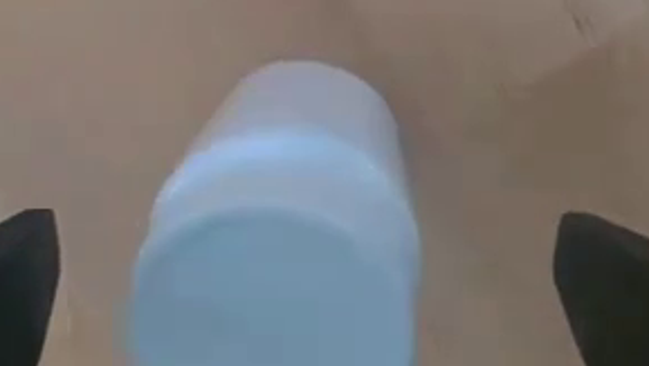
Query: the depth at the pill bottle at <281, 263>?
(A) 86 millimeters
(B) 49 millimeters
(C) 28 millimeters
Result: (A) 86 millimeters
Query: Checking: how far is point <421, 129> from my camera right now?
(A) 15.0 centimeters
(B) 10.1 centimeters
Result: (A) 15.0 centimeters
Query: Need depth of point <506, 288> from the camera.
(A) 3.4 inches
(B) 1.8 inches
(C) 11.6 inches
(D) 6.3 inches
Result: (D) 6.3 inches
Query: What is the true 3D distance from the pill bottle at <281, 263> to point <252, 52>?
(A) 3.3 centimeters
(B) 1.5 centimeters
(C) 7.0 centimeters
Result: (C) 7.0 centimeters
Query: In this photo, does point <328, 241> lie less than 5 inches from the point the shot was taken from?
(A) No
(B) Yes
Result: (B) Yes
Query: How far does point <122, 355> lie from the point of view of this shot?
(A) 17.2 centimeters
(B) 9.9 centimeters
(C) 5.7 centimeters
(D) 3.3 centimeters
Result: (A) 17.2 centimeters
